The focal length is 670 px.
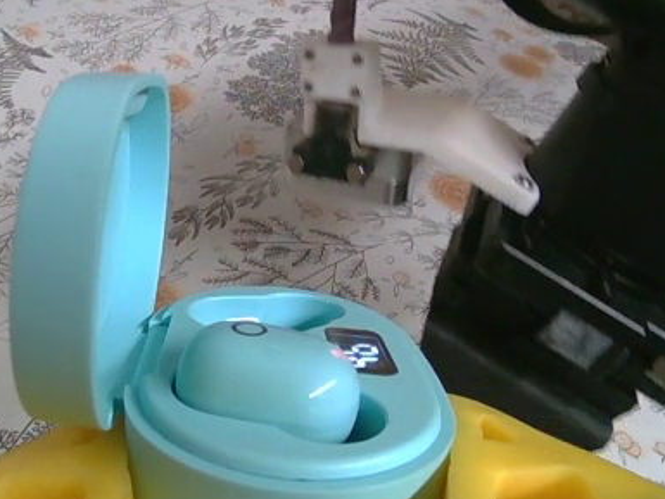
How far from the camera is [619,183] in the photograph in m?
0.18

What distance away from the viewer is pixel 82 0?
499 mm

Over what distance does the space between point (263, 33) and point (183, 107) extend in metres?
0.13

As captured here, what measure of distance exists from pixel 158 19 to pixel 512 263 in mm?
424

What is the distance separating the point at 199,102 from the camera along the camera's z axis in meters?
0.45

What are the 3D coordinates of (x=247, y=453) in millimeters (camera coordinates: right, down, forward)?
(-8, 20, 66)

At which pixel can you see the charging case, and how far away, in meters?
[88,263], 0.057 meters

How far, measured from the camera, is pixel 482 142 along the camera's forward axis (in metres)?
0.20

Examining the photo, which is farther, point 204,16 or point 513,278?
point 204,16

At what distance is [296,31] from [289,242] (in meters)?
0.24

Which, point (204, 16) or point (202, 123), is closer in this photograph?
point (202, 123)

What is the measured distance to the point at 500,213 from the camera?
7.32 inches

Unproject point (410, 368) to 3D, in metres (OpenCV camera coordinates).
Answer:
(0.010, 0.015, 0.090)

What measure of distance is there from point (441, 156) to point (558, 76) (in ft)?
1.53

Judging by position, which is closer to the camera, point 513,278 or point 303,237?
point 513,278

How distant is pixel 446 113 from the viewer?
0.20 metres

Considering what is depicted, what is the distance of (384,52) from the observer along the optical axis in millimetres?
560

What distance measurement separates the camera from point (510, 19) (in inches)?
26.58
